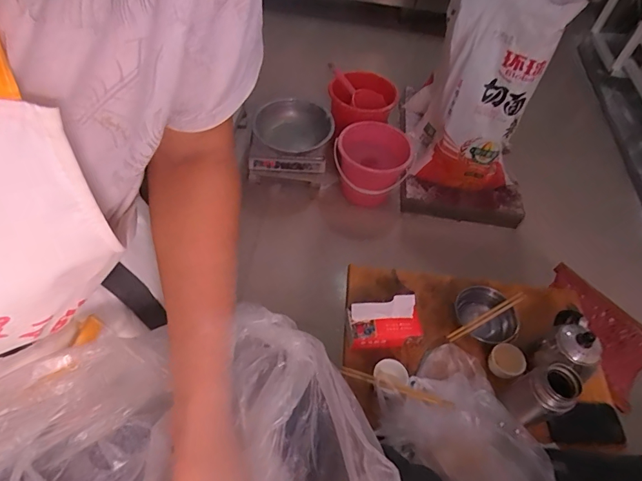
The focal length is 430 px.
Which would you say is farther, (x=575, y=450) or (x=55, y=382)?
(x=575, y=450)

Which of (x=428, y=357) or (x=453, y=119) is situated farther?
(x=453, y=119)

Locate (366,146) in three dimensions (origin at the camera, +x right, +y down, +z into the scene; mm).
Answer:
(193, -397, 1799)

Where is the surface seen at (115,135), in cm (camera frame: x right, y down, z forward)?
(-12.3, -6.3, 25.3)

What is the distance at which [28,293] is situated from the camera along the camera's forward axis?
26.8 cm

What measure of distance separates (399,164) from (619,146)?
4.457 feet

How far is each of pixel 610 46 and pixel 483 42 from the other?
1.28 metres

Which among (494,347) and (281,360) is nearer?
(281,360)

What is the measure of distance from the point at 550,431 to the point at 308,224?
119.0 centimetres

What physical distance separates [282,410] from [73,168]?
303 millimetres

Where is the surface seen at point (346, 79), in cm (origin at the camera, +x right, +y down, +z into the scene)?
(11.4, -73.8, 194.9)

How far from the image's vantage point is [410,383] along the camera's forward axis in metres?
0.88

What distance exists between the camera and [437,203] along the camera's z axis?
71.43 inches

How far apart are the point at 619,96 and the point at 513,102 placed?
1.26 m

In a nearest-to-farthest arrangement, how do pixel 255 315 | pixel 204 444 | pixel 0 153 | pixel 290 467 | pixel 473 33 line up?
pixel 0 153 → pixel 204 444 → pixel 290 467 → pixel 255 315 → pixel 473 33

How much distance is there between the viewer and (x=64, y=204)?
228mm

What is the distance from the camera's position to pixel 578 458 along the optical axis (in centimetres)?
88.3

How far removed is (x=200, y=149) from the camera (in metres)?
0.38

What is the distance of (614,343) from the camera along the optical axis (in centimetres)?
120.2

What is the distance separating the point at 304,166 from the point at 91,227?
1.63 m

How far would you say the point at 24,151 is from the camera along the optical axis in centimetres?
20.2

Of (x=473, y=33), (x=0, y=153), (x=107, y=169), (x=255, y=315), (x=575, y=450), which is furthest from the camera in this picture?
(x=473, y=33)

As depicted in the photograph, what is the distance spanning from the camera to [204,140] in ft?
1.25
